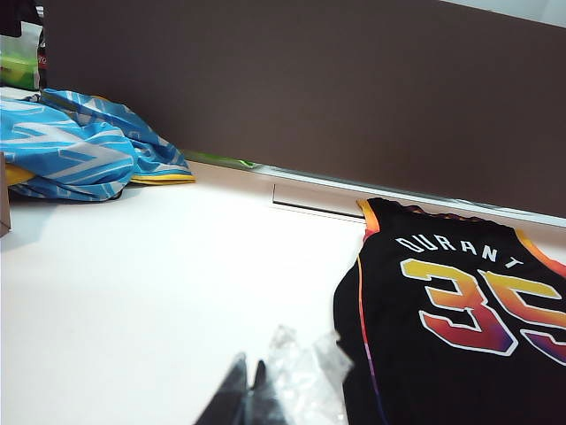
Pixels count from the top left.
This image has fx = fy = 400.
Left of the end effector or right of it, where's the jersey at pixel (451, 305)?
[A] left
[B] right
[B]
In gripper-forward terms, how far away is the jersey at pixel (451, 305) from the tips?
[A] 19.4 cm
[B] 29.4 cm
[B]
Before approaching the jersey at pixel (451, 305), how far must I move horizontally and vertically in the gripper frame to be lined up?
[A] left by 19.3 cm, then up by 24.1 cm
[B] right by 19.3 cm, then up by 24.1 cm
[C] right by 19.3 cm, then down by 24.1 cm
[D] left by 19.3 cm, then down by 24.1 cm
[C]
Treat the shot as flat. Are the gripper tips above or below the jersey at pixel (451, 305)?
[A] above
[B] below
[B]
